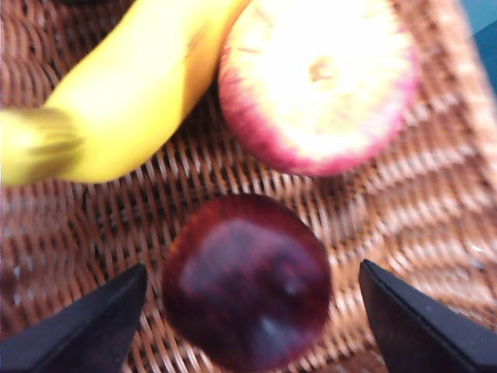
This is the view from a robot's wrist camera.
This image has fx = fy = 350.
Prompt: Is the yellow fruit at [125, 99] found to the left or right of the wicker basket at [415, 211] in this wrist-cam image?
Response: left

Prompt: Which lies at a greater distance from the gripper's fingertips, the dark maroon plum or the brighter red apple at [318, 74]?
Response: the brighter red apple

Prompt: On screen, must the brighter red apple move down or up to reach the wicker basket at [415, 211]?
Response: down

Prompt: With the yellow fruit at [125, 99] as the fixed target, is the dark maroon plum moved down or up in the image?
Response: up

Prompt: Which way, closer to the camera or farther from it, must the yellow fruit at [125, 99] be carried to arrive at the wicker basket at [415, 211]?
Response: farther

